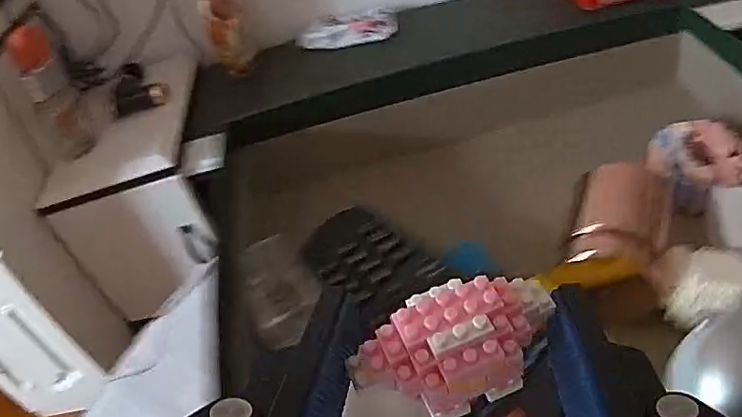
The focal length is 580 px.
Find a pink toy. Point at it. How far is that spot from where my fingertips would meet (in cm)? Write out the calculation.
Where the fingertips would meet: at (445, 303), depth: about 13.1 cm
Pink toy: at (452, 345), depth: about 10.6 cm
Ahead = object depth - fingertip depth = 10.6 - 13.1 = -2.5 cm
Right of the fingertips: about 0.1 cm
Down from the fingertips: about 0.2 cm
Total distance = sqrt(ahead^2 + right^2 + down^2) = sqrt((-2.5)^2 + 0.1^2 + 0.2^2) = 2.5 cm
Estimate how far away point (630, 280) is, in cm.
21.2
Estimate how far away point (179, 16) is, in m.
1.099
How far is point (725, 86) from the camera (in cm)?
30.4
